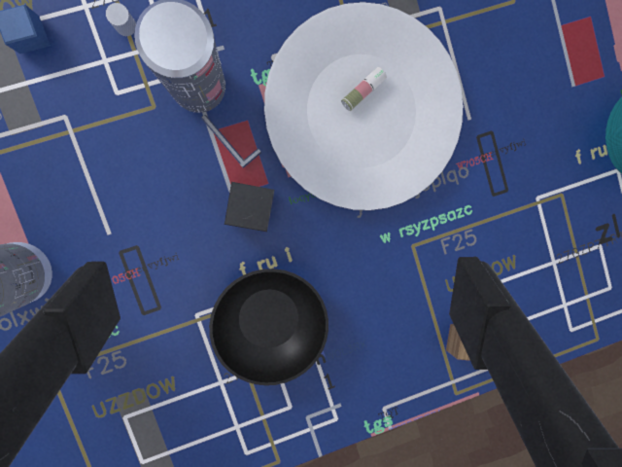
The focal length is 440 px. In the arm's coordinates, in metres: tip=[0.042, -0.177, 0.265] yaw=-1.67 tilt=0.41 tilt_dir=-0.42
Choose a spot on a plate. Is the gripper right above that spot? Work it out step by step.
Plate: at (382, 125)
Where the gripper would land: (264, 229)
Offset right in the image ≈ 0.125 m
Offset up in the image ≈ 0.102 m
Image right, in the arm's axes = (cos(yaw), sin(yaw)) = (cos(-1.67), sin(-1.67)) = (-0.099, -0.995)
Image up, in the arm's axes = (-sin(yaw), cos(yaw)) = (0.995, -0.099)
Move = offset right × image right + offset up × image up = 0.125 × (-0.099, -0.995) + 0.102 × (0.995, -0.099) = (0.089, -0.134) m
Goal = tip + move = (0.042, -0.177) + (0.089, -0.134) = (0.131, -0.311) m
Distance to move = √(0.089² + (-0.134)²) = 0.161 m
Lined up (within 0.02 m)? 0.161 ≥ 0.02, so no
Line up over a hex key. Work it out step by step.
Hex key: at (229, 145)
Where the gripper would land: (264, 229)
Offset right in the image ≈ -0.031 m
Offset up in the image ≈ 0.081 m
Image right, in the arm's axes = (cos(yaw), sin(yaw)) = (cos(-1.67), sin(-1.67)) = (-0.099, -0.995)
Image up, in the arm's axes = (-sin(yaw), cos(yaw)) = (0.995, -0.099)
Move = offset right × image right + offset up × image up = -0.031 × (-0.099, -0.995) + 0.081 × (0.995, -0.099) = (0.084, 0.023) m
Goal = tip + move = (0.042, -0.177) + (0.084, 0.023) = (0.126, -0.154) m
Distance to move = √(0.084² + 0.023²) = 0.087 m
Lined up before moving (within 0.02 m)? 0.087 ≥ 0.02, so no
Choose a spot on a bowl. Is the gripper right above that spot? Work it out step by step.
Bowl: at (268, 327)
Where the gripper would land: (264, 229)
Offset right in the image ≈ 0.003 m
Offset up in the image ≈ -0.105 m
Image right, in the arm's axes = (cos(yaw), sin(yaw)) = (cos(-1.67), sin(-1.67)) = (-0.099, -0.995)
Image up, in the arm's axes = (-sin(yaw), cos(yaw)) = (0.995, -0.099)
Move = offset right × image right + offset up × image up = 0.003 × (-0.099, -0.995) + (-0.105) × (0.995, -0.099) = (-0.105, 0.007) m
Goal = tip + move = (0.042, -0.177) + (-0.105, 0.007) = (-0.063, -0.170) m
Distance to move = √((-0.105)² + 0.007²) = 0.105 m
Lined up (within 0.02 m)? 0.105 ≥ 0.02, so no
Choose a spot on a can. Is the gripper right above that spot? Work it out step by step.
Can: at (182, 53)
Where the gripper would land: (264, 229)
Offset right in the image ≈ -0.055 m
Offset up in the image ≈ 0.128 m
Image right, in the arm's axes = (cos(yaw), sin(yaw)) = (cos(-1.67), sin(-1.67)) = (-0.099, -0.995)
Image up, in the arm's axes = (-sin(yaw), cos(yaw)) = (0.995, -0.099)
Move = offset right × image right + offset up × image up = -0.055 × (-0.099, -0.995) + 0.128 × (0.995, -0.099) = (0.133, 0.042) m
Goal = tip + move = (0.042, -0.177) + (0.133, 0.042) = (0.175, -0.135) m
Distance to move = √(0.133² + 0.042²) = 0.139 m
Lined up (within 0.02 m)? 0.139 ≥ 0.02, so no
